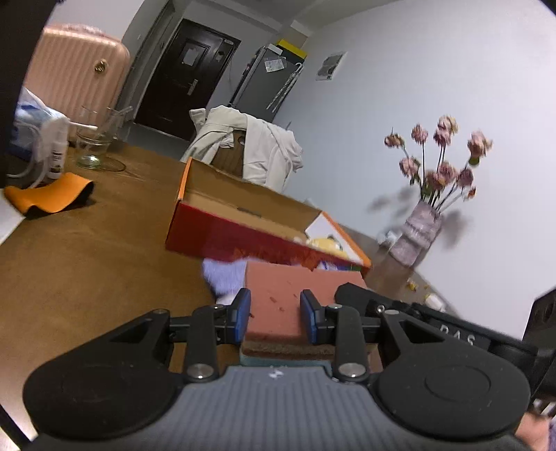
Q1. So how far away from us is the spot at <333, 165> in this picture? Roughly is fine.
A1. Roughly 165 cm

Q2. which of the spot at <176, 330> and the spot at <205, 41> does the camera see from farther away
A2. The spot at <205, 41>

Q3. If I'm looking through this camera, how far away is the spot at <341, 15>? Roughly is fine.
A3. Roughly 215 cm

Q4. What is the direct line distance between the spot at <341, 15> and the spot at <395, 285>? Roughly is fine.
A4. Roughly 309 cm

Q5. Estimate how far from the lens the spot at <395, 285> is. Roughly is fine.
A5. Roughly 63 cm

